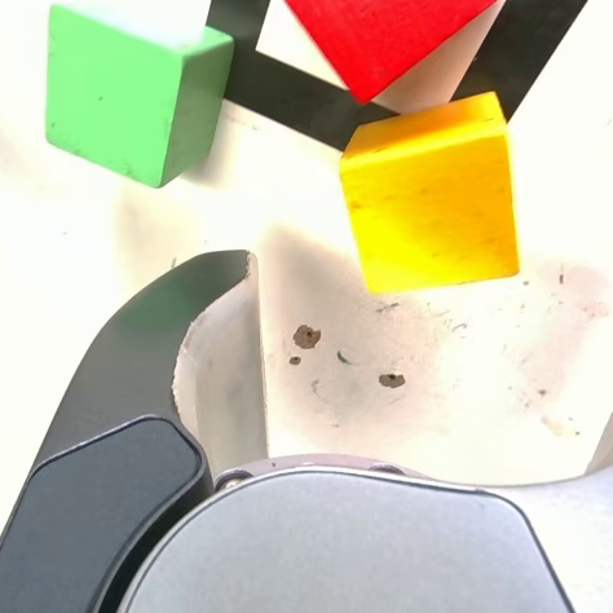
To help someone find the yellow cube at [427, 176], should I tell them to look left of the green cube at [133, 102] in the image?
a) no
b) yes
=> a
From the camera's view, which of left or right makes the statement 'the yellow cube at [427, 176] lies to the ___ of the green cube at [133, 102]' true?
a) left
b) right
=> b
